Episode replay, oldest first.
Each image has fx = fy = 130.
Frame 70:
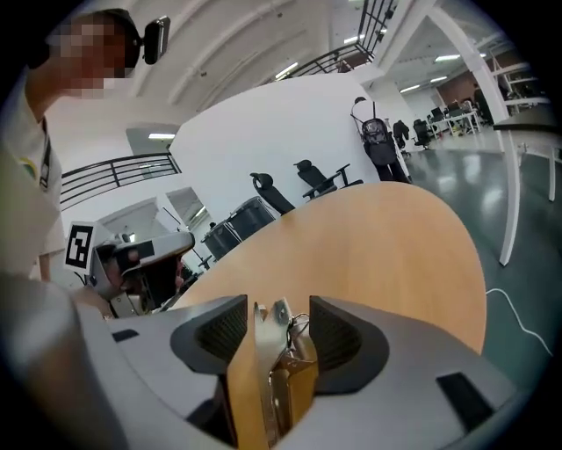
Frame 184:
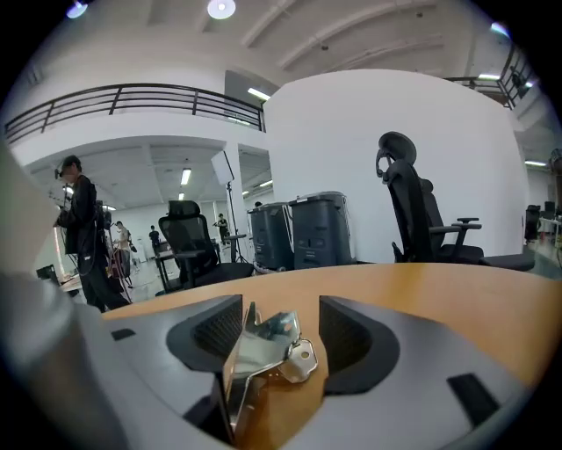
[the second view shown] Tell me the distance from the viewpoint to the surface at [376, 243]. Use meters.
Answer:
Approx. 1.49 m
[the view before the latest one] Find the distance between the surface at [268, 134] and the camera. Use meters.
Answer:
Approx. 2.04 m
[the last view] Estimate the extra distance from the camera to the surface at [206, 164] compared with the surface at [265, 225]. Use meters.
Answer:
Approx. 1.27 m
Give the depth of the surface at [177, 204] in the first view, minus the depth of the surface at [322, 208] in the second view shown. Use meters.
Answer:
2.33 m
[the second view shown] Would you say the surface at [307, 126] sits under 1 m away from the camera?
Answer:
No
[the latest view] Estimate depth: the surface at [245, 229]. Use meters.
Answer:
Approx. 2.46 m
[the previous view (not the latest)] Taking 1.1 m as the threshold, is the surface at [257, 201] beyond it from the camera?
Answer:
Yes
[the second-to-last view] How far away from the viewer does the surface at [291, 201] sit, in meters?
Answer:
Approx. 2.41 m
